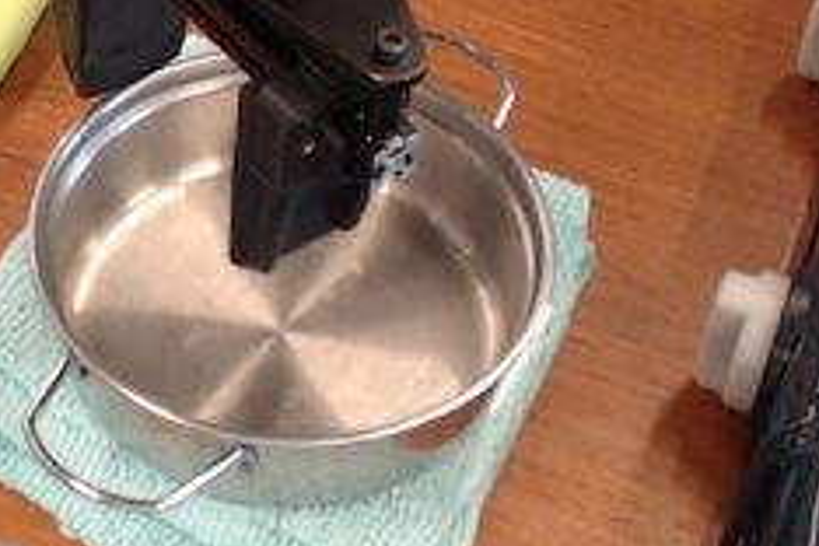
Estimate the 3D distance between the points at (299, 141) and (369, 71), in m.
0.02
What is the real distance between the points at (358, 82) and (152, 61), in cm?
8.3
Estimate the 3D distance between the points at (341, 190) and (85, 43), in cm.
5.9
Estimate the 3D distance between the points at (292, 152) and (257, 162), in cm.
1.2
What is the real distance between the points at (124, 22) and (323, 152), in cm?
6.9
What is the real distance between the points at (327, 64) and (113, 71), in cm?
7.8
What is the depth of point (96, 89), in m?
0.43
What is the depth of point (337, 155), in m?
0.36
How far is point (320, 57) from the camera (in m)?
0.36
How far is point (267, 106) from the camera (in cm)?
36.0
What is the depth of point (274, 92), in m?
0.36
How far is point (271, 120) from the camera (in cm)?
36.0
